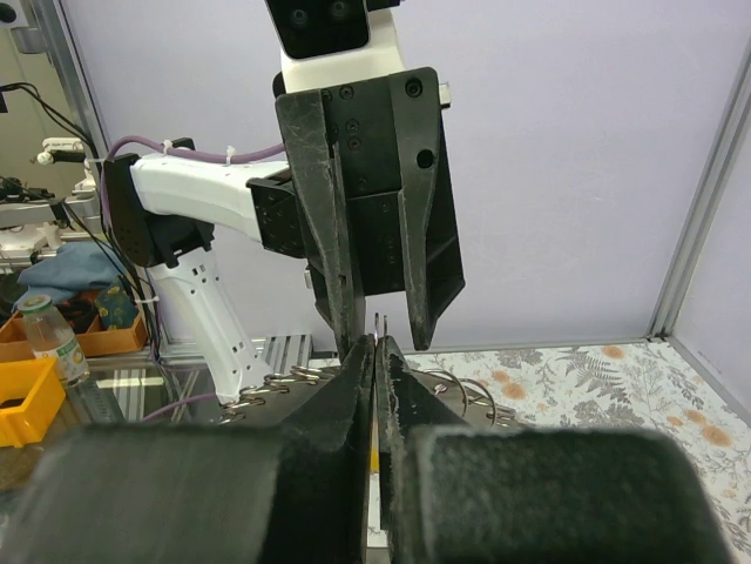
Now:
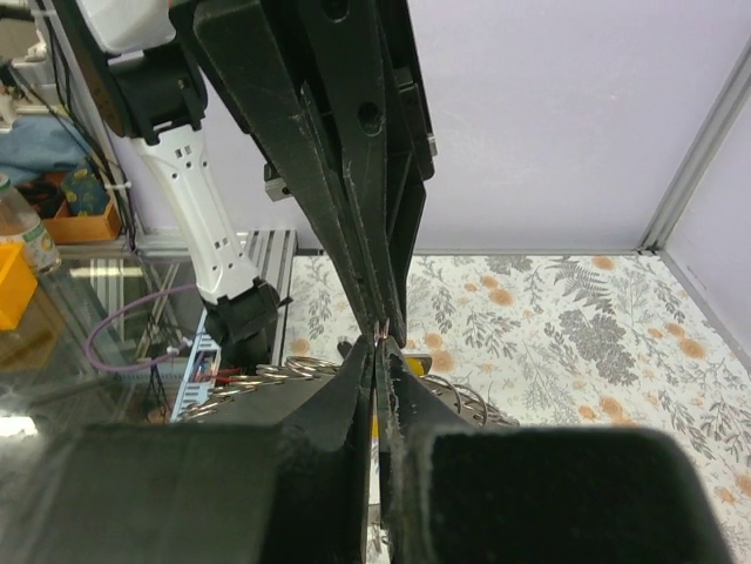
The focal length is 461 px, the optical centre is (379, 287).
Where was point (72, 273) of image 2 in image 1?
[98, 384]
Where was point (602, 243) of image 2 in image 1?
[610, 333]
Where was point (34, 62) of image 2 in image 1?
[84, 199]
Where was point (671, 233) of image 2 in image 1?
[677, 318]
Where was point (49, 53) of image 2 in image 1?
[97, 191]
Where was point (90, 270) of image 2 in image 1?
[114, 381]
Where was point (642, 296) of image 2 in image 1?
[656, 383]
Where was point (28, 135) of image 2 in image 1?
[70, 259]
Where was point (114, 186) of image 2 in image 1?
[143, 300]
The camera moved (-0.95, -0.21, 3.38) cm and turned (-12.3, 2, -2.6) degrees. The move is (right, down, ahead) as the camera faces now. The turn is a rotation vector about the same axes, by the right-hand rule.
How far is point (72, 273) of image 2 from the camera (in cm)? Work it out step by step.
Match in image 1: (98, 384)
Lens distortion: small
With the camera's turn undone = (98, 384) rotated by (12.3, -2, 2.6) degrees = (79, 272)
Parallax in x = 79 - 72 = 7 px, too small to triangulate
Estimated depth ~ 78.1 cm
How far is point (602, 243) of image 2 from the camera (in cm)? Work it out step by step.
Match in image 1: (610, 333)
Lens distortion: small
With the camera's turn undone = (610, 333) rotated by (12.3, -2, 2.6) degrees = (590, 244)
Parallax in x = 590 - 602 = -12 px
Pixels from centre = 590 - 379 = 211 px
Depth = (focal length * move right - pixels from centre * move ahead) / parallax = (461 * (-0.95) - 211 * 3.38) / (-12) = (-437.95 - 713.18) / (-12) = -1151.13 / (-12) = 95.9 cm
